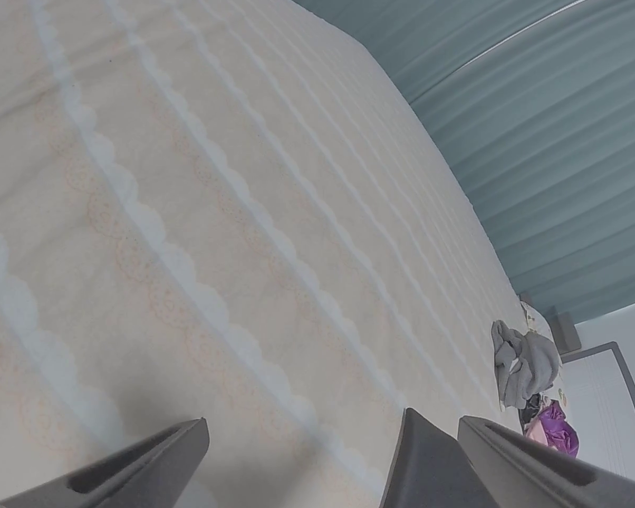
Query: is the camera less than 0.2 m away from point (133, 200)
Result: Yes
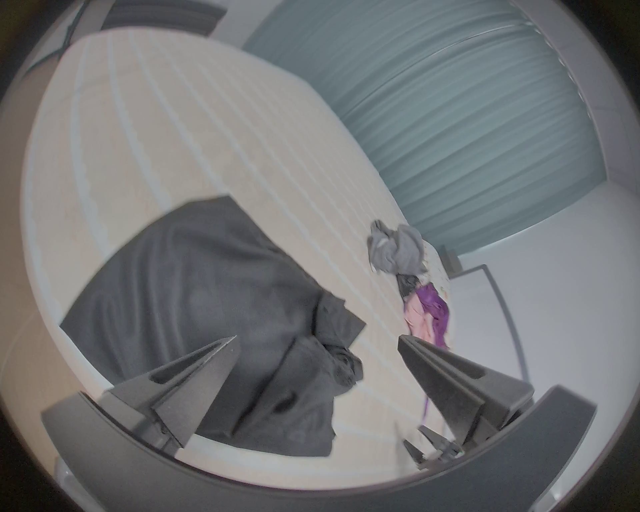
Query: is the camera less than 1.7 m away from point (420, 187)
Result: Yes
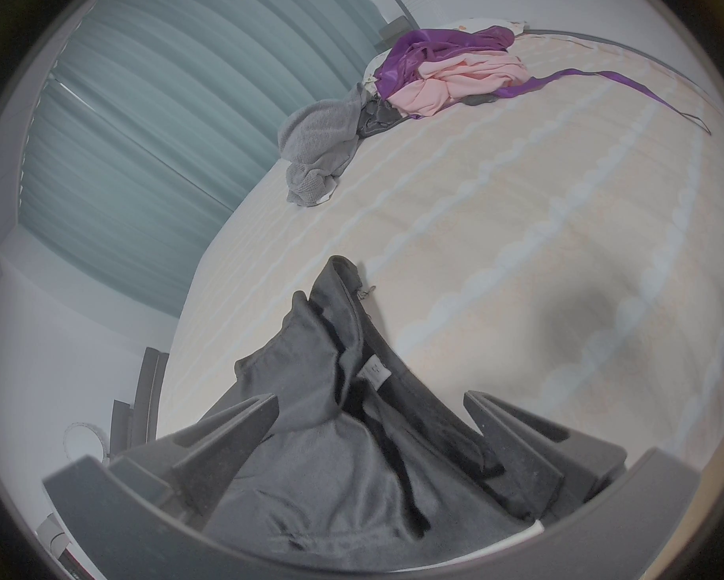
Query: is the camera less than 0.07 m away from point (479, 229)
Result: No
